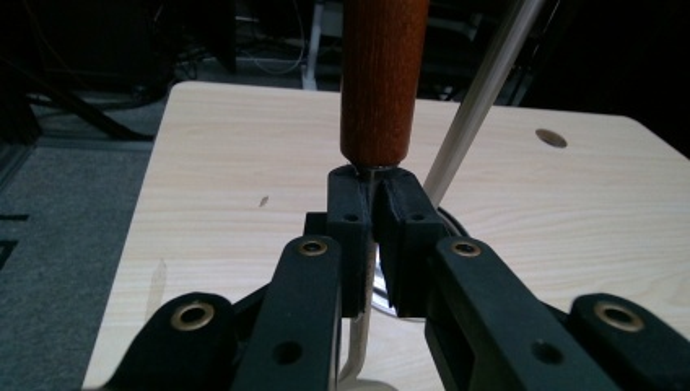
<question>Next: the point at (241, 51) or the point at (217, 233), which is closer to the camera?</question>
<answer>The point at (217, 233)</answer>
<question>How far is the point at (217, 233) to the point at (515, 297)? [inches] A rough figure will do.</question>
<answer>11 inches</answer>
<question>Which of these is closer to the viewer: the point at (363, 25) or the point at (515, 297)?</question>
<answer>The point at (515, 297)</answer>
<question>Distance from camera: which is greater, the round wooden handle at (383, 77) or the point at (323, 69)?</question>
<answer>The point at (323, 69)</answer>
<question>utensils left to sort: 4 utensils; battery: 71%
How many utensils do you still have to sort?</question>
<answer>I still have 4 utensils to sort.</answer>
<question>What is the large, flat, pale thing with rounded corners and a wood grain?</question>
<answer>It is a table.</answer>
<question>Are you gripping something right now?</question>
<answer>Yes, my gripper's jaws are closed around something.</answer>
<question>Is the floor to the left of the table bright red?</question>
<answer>No, the floor to the left of the table is grey, not bright red.</answer>
